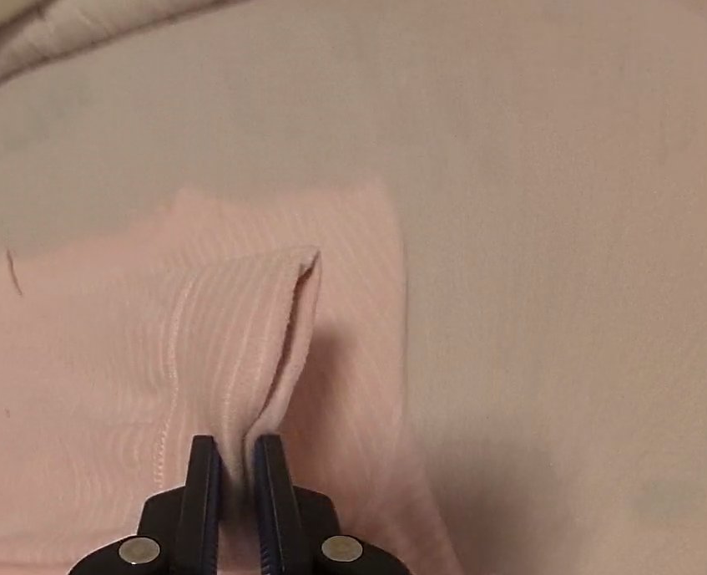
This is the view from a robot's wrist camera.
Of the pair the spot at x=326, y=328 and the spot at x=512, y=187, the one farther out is the spot at x=512, y=187.
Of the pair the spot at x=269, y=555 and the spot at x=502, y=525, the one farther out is the spot at x=502, y=525.
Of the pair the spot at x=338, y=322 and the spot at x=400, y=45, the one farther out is the spot at x=400, y=45.
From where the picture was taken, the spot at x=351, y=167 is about 28 cm away.
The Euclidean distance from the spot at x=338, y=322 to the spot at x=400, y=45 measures 24 cm.
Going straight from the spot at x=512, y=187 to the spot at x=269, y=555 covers 22 cm.
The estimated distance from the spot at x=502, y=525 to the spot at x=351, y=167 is 19 cm.
